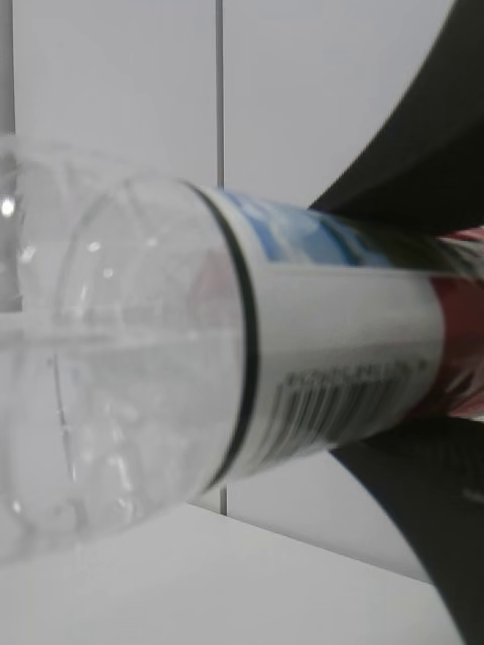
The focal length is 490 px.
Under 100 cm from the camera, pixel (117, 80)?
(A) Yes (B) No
A
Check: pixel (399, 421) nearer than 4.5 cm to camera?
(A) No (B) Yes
A
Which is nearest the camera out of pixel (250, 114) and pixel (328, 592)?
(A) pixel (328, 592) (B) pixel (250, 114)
A
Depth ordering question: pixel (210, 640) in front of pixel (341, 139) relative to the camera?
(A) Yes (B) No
A
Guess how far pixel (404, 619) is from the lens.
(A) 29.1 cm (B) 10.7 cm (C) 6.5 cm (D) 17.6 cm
A
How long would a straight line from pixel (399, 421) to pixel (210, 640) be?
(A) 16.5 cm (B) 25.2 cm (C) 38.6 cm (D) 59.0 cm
B
